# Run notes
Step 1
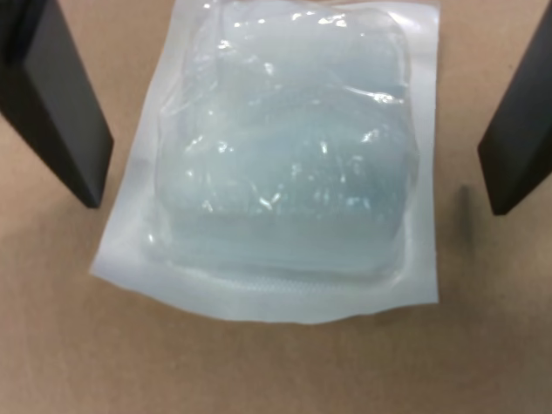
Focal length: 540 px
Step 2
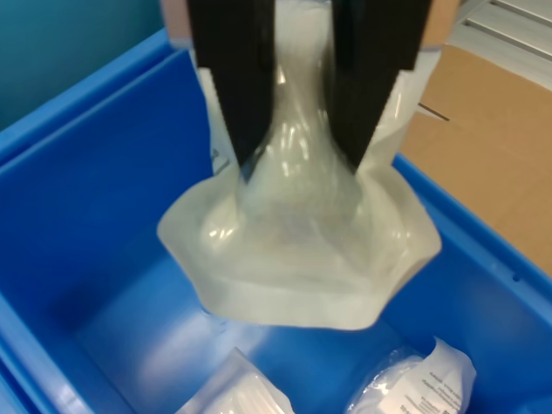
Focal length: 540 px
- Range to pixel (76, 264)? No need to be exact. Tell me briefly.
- Roughly 11 inches.
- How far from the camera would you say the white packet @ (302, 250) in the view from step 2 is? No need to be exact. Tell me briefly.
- Roughly 4 inches from the viewpoint.
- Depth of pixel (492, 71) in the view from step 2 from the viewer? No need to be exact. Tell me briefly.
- 17 inches.
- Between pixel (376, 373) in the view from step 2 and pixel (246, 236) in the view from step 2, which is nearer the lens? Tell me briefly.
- Pixel (246, 236) in the view from step 2 is nearer the lens.
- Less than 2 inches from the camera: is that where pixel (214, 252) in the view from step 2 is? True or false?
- false
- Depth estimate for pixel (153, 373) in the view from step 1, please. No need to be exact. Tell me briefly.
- 4 inches from the camera.
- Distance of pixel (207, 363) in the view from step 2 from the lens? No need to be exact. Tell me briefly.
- Roughly 11 inches.
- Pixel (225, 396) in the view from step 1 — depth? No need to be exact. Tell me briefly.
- 4 inches.
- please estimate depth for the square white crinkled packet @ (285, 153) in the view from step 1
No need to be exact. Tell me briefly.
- Roughly 4 inches from the viewpoint.
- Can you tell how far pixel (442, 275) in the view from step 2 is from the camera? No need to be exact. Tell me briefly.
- About 9 inches.
